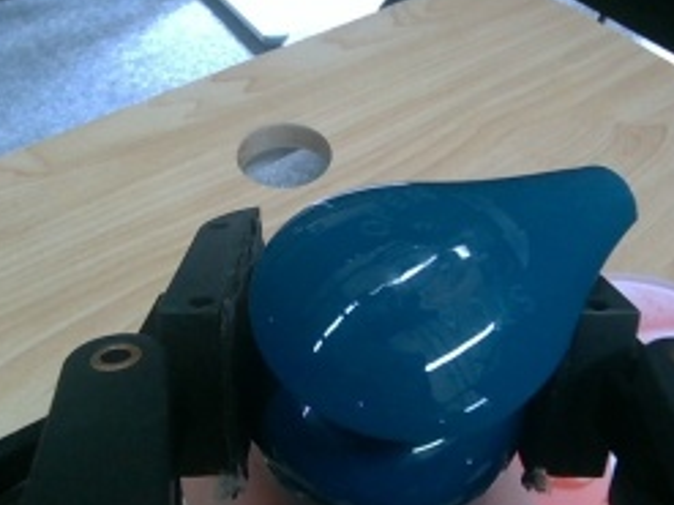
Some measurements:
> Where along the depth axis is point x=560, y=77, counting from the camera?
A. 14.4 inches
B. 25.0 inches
A
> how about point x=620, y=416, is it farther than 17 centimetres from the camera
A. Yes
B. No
B
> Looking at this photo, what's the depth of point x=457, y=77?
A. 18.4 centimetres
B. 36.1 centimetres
B
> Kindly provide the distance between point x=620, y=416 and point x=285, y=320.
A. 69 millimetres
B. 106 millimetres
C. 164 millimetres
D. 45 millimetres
D
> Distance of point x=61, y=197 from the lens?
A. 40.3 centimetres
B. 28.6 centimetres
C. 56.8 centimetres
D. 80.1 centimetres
B
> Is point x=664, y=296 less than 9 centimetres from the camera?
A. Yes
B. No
B
